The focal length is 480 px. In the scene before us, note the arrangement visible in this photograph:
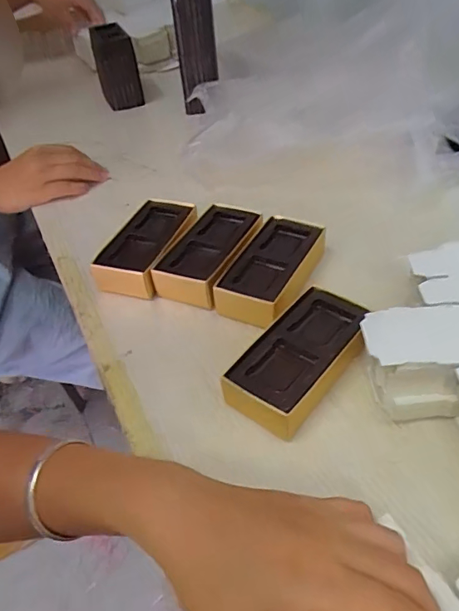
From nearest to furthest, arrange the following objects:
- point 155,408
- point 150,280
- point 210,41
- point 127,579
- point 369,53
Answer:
point 155,408
point 150,280
point 369,53
point 210,41
point 127,579

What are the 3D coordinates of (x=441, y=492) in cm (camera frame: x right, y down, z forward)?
(12.6, 11.2, 28.4)

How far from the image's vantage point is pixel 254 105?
0.590 meters

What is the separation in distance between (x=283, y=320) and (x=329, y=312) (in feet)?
0.124

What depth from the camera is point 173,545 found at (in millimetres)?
221

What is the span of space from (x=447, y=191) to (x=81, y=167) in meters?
0.418

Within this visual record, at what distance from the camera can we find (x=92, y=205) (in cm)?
57.2

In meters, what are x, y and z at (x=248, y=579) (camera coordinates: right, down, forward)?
(0.008, 0.117, 0.203)

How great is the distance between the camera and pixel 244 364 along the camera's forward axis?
32.3 centimetres

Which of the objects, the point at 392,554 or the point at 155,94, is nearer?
the point at 392,554

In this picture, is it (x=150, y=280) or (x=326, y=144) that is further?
(x=326, y=144)

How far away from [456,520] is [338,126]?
405mm

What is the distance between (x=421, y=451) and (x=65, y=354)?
719mm

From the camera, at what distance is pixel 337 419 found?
1.061 feet

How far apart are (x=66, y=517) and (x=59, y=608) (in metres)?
0.862

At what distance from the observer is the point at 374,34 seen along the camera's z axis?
0.508 m

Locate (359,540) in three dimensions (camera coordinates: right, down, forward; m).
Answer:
(0.059, 0.107, 0.217)

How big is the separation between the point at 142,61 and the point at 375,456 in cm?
82.7

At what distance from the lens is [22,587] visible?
0.950 meters

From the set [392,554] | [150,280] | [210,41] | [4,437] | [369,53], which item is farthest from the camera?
[210,41]

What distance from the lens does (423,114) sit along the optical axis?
495mm

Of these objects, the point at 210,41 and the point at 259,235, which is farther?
the point at 210,41

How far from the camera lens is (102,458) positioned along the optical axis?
270 millimetres
